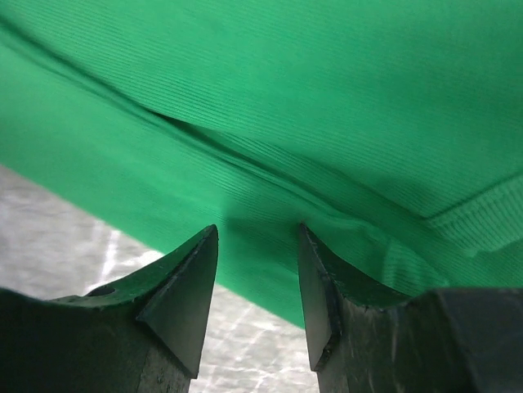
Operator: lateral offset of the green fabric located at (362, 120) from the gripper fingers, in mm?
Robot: Right 43 mm
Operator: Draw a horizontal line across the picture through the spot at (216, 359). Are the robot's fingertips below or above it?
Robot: Above
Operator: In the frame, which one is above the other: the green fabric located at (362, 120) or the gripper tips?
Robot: The green fabric located at (362, 120)
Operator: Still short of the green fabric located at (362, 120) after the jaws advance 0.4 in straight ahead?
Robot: Yes
